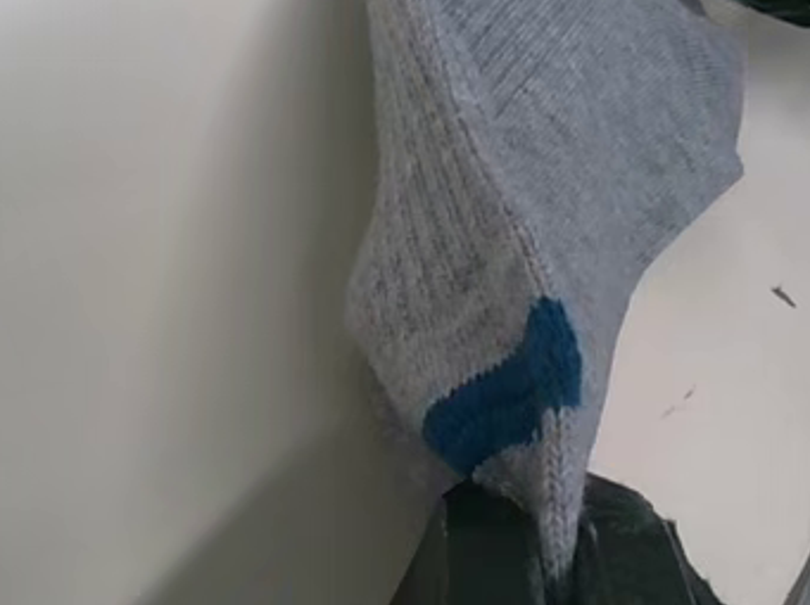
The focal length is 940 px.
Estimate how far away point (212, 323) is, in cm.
11.3
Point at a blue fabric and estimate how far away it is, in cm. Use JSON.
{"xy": [488, 416], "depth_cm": 8.4}
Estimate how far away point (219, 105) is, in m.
0.123
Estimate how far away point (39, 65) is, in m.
0.111
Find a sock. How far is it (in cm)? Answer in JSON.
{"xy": [557, 96], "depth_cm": 12.8}
